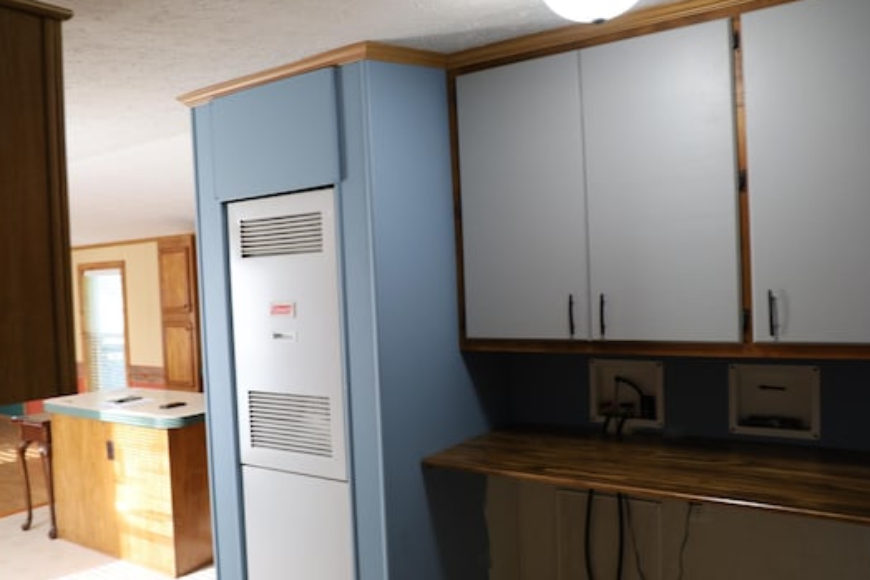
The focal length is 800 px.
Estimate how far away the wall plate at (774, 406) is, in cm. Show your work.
Endpoints: (728, 401), (820, 401)
Actual size: about 27.0 cm
Size in pixels = 820 - 728 = 92 px
Distance from the camera = focal length * actual size / size in pixels = 800 * 27.0 / 92 = 234.8 cm
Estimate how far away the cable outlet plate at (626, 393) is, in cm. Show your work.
Endpoints: (589, 393), (663, 393)
Actual size: about 24.5 cm
Size in pixels = 663 - 589 = 74 px
Distance from the camera = focal length * actual size / size in pixels = 800 * 24.5 / 74 = 264.9 cm
